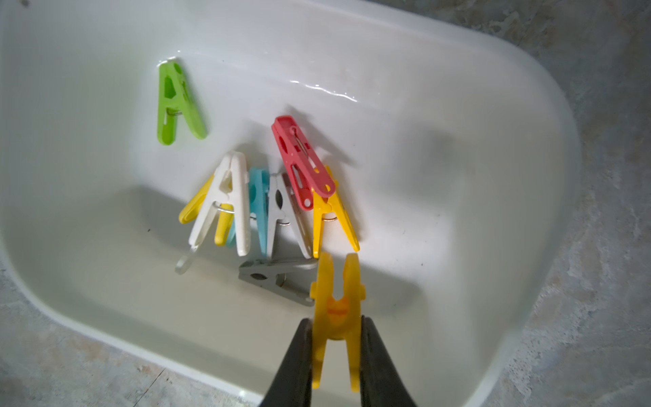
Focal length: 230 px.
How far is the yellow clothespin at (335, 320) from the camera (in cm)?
7.8
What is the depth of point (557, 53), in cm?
13.3
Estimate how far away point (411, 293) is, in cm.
15.9
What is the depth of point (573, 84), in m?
0.135
